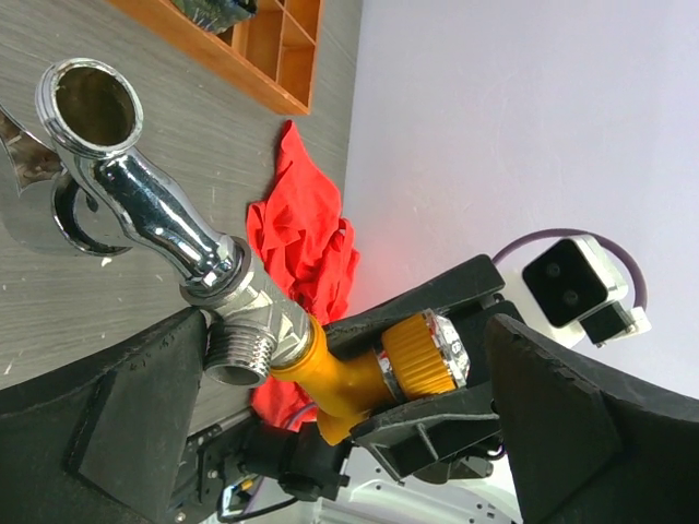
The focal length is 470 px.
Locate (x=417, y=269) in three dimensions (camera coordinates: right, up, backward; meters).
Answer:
(0.121, -0.012, -0.838)

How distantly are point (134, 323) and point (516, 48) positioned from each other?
2.372 ft

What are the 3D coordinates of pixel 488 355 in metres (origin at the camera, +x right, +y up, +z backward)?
(0.044, -0.029, -0.147)

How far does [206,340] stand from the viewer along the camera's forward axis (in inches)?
5.96

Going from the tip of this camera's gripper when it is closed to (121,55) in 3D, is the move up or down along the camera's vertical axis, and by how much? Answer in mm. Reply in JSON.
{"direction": "up", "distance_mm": 188}

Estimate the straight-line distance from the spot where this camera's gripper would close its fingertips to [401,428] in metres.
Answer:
0.074

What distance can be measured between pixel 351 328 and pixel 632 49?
77.2 cm

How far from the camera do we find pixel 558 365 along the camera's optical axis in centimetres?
9.8

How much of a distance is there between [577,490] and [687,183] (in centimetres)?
79.2

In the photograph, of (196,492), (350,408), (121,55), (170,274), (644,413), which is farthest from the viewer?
(196,492)

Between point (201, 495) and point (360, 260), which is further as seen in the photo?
point (360, 260)

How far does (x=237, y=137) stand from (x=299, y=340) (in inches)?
16.30

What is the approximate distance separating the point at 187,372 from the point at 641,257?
77.7 centimetres

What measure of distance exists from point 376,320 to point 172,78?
34.7 centimetres

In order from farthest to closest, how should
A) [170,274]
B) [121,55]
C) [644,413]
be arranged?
[170,274]
[121,55]
[644,413]

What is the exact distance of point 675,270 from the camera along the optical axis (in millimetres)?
713

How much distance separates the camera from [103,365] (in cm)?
9.6

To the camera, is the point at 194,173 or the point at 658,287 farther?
the point at 658,287

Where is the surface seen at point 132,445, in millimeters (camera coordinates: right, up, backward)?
(-46, -39, -100)

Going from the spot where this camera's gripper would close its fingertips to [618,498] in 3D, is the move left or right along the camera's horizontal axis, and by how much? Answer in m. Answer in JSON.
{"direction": "right", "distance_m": 0.046}

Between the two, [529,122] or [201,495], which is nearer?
[201,495]

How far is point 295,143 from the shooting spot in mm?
649

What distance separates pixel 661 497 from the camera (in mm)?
66

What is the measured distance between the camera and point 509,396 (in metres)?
0.127

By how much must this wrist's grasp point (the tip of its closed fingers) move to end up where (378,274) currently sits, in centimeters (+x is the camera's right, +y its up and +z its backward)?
(5.4, -0.4, -71.2)

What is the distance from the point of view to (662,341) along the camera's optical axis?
2.355 ft

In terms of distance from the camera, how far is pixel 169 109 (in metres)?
0.439
